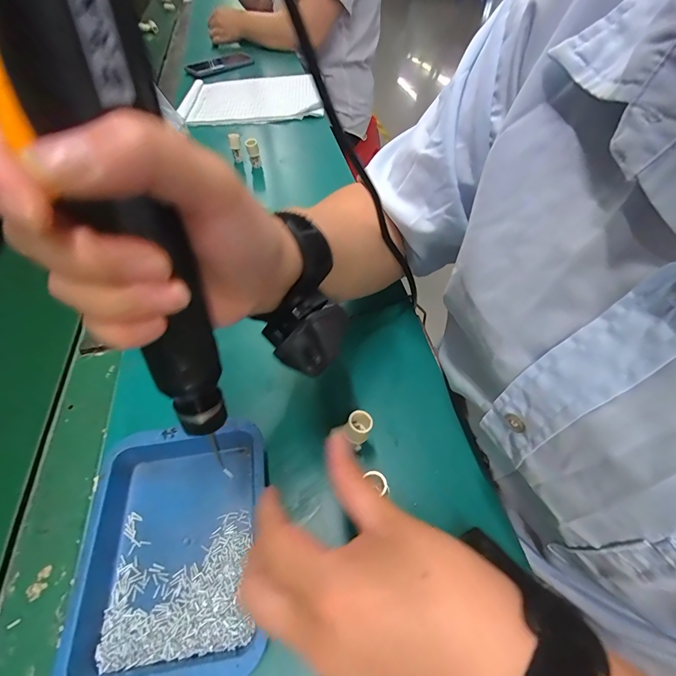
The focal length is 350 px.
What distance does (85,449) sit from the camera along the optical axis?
30.0cm

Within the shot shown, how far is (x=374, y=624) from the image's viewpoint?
140mm

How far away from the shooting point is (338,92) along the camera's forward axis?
1.070 metres

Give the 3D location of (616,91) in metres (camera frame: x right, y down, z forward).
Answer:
(0.113, -0.100, 0.143)

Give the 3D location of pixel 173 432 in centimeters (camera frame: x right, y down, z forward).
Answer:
(-13.1, 7.5, 28.2)

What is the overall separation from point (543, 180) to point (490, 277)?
0.186 ft

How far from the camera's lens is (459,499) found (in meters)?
0.281

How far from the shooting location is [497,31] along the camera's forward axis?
0.217 m

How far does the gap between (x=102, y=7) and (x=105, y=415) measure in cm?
30.6

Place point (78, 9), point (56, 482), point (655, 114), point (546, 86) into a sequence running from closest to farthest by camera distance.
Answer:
point (78, 9) → point (655, 114) → point (546, 86) → point (56, 482)

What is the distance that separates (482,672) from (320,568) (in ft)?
0.237

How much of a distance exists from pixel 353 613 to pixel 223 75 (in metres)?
1.043

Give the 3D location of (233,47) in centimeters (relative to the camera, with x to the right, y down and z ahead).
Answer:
(-29.1, -81.1, 99.0)

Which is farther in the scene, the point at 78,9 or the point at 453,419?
the point at 453,419

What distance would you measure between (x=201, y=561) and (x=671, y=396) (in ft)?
0.927

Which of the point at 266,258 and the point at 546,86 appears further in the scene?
the point at 546,86

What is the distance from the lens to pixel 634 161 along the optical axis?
5.58 inches

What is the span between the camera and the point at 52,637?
224 millimetres

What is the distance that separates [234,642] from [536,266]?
0.920 ft

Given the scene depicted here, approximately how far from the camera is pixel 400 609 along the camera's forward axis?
0.143 meters

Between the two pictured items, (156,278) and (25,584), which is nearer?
(156,278)

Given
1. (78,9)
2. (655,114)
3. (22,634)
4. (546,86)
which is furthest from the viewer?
(22,634)

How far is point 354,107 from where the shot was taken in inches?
44.30
